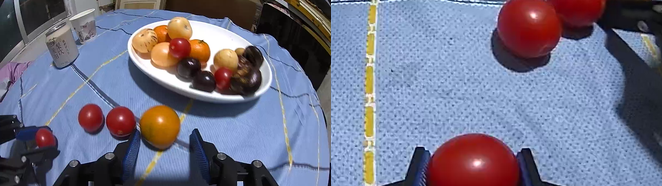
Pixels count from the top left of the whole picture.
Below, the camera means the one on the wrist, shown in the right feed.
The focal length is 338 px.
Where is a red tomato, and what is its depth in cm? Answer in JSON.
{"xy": [472, 174], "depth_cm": 10.1}
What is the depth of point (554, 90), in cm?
15.5
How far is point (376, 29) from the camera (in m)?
0.167
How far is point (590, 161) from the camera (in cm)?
13.5
